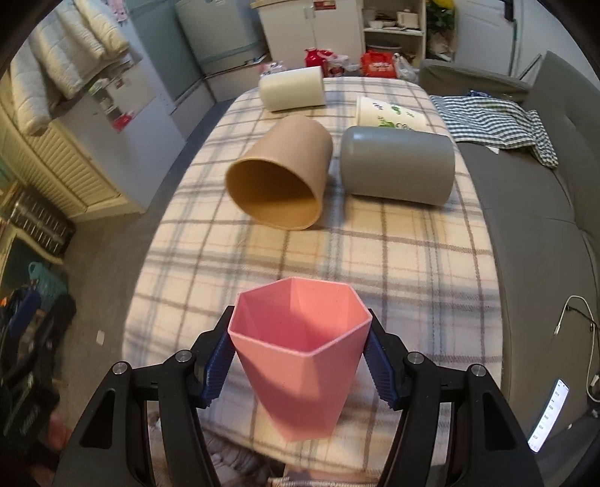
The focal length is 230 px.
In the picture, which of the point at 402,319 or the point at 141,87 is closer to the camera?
the point at 402,319

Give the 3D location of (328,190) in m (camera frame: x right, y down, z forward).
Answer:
(0.030, -0.066, 0.242)

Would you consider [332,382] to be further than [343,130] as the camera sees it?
No

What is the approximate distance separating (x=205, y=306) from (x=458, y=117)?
86.7 cm

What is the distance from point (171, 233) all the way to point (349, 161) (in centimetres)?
22.2

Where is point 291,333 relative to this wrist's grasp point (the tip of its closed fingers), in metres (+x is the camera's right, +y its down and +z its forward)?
(-0.006, 0.014, 0.006)

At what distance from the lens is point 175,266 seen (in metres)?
0.233

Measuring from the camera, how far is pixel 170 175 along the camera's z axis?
1211 mm

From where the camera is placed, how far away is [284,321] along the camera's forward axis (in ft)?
0.426

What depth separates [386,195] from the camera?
204 mm

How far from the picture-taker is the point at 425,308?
0.168m

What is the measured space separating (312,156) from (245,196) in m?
0.081

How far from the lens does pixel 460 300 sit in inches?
6.39

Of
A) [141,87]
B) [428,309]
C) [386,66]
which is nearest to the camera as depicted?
[428,309]

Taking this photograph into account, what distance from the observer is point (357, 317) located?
104 mm

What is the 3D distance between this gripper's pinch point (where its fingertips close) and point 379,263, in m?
0.098

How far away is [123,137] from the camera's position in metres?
0.838

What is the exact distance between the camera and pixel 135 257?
3.125ft

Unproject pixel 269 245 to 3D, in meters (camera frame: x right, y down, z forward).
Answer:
(-0.030, -0.006, 0.223)

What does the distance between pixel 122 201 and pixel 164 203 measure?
0.320m

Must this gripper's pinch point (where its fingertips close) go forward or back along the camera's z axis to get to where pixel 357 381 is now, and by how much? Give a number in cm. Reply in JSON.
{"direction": "forward", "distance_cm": 2.4}

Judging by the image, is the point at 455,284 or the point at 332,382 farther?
the point at 455,284

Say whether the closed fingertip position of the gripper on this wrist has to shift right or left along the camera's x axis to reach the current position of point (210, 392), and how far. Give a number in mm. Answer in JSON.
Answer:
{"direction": "left", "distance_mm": 32}

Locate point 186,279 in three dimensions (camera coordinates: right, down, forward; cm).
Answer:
(-12.0, 2.9, 22.2)

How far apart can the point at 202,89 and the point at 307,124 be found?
1.904 meters

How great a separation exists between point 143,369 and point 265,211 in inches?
7.54

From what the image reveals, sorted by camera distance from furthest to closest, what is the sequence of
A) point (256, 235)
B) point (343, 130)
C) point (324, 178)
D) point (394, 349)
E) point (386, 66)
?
point (386, 66)
point (343, 130)
point (256, 235)
point (324, 178)
point (394, 349)
